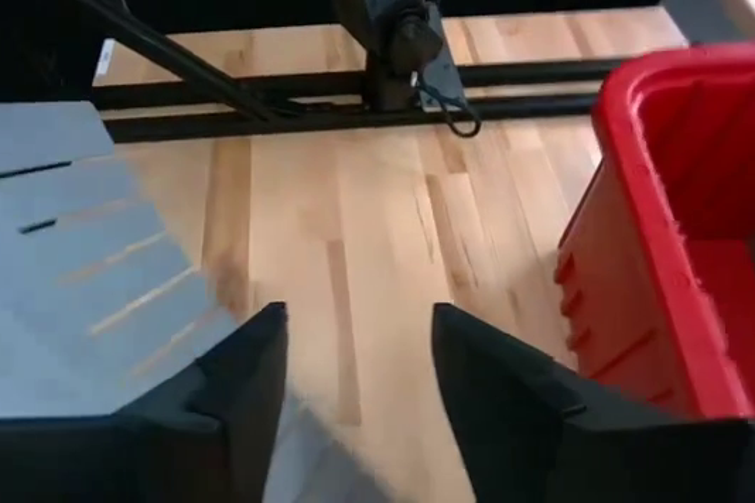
The horizontal offset in the image from the tool tip to the bin at 670,270 is 15.2 cm to the right.
Along the tool axis, the bin at 670,270 sits beyond the tool tip by 10.2 cm.
